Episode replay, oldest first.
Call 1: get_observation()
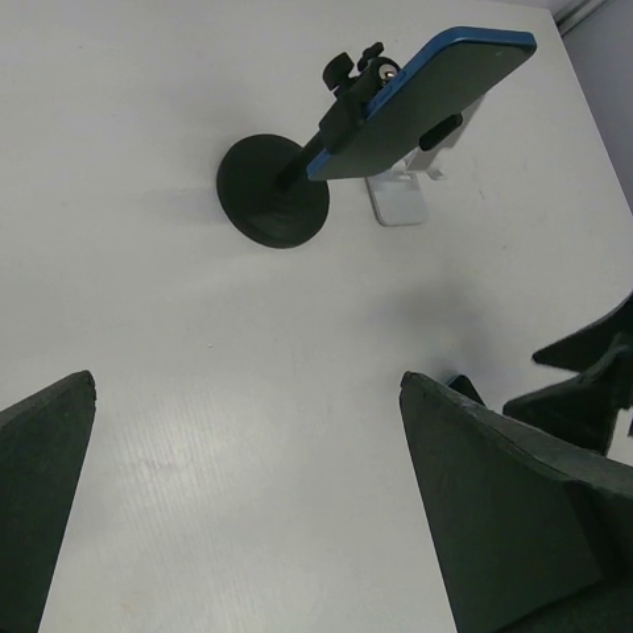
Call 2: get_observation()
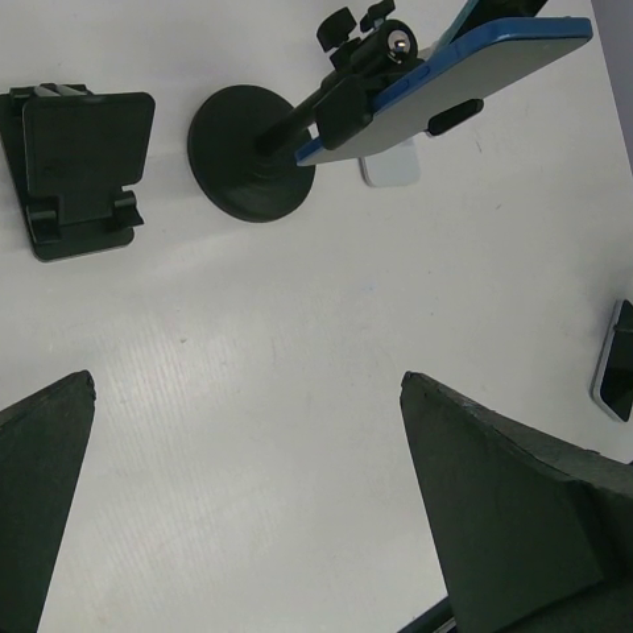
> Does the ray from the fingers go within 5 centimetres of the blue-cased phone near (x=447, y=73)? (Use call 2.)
No
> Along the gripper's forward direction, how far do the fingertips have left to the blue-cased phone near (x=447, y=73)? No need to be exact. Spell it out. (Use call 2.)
Thirteen centimetres
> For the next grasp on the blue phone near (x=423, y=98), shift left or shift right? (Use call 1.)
Right
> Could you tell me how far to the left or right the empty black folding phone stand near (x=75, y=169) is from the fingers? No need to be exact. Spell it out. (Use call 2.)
Ten centimetres left
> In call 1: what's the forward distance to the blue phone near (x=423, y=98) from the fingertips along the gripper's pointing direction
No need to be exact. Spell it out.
Twenty centimetres
